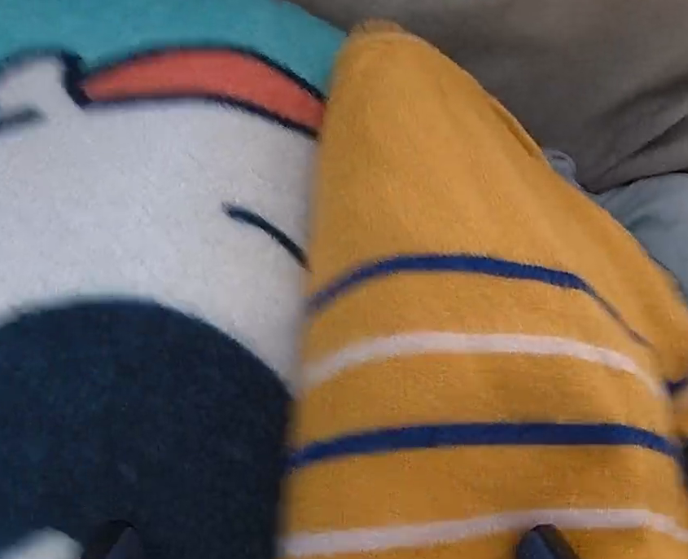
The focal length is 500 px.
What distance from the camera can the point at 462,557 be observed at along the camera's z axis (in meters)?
0.082

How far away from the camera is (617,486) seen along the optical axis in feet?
0.303

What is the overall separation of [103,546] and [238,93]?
152 millimetres

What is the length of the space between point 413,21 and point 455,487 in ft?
0.875

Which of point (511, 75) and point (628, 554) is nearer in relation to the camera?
point (628, 554)

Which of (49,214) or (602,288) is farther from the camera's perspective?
(602,288)

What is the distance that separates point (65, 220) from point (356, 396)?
8.9 centimetres

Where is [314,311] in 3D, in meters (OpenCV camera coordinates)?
(-0.007, 0.008, 0.123)

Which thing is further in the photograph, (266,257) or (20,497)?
(266,257)

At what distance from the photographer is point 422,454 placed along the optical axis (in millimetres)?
92

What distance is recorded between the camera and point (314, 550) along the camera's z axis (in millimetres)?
88

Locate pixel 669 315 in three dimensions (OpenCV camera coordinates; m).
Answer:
(0.125, 0.007, 0.163)

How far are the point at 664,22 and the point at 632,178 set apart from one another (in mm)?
140

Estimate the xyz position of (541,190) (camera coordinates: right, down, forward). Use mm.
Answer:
(66, -33, 159)

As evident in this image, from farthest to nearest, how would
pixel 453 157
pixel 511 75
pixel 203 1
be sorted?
pixel 511 75 > pixel 203 1 > pixel 453 157

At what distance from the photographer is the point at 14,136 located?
0.123m

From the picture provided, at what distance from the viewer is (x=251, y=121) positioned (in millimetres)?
169

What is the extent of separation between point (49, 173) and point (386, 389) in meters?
0.109

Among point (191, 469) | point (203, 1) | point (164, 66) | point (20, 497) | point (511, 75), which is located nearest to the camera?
point (20, 497)

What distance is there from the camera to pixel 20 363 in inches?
3.85

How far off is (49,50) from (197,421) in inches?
5.53

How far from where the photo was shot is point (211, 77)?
17.0cm

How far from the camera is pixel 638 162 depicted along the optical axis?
1.075 ft
